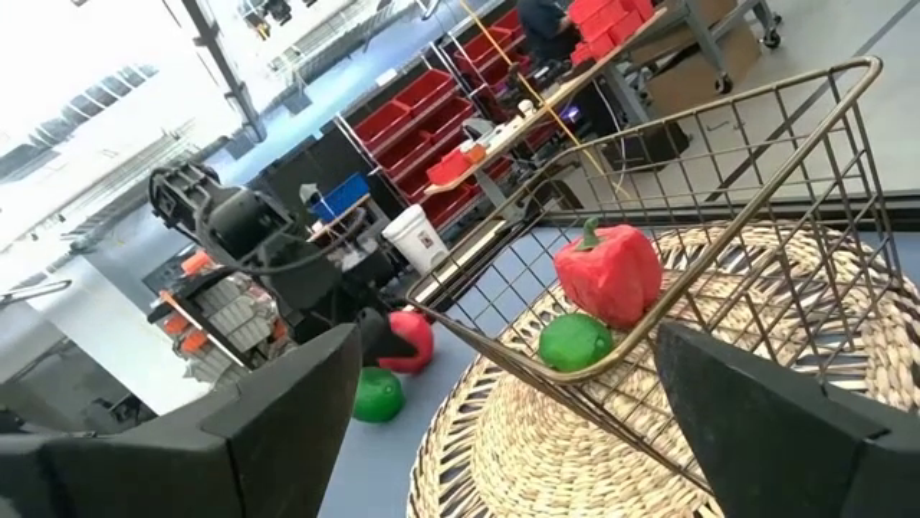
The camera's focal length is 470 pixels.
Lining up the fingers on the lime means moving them 7.1 centimetres right and 11.9 centimetres down.
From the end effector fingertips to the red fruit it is 26.6 centimetres.
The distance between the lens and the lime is 33.7 centimetres.
